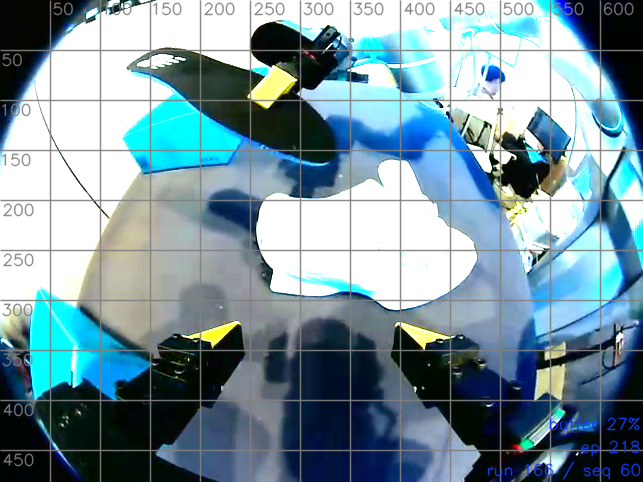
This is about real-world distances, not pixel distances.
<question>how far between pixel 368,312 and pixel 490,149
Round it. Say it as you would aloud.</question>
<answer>one hundred sixty-seven centimetres</answer>
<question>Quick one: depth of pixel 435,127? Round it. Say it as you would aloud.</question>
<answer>fifty-three centimetres</answer>
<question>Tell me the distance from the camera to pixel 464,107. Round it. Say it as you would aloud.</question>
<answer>one hundred centimetres</answer>
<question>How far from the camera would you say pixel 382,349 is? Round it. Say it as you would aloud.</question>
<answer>twenty-three centimetres</answer>
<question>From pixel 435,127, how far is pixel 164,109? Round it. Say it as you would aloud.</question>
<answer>eighty-five centimetres</answer>
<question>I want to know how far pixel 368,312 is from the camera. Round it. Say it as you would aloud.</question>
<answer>twenty-six centimetres</answer>
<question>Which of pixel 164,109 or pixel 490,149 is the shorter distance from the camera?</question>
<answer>pixel 164,109</answer>
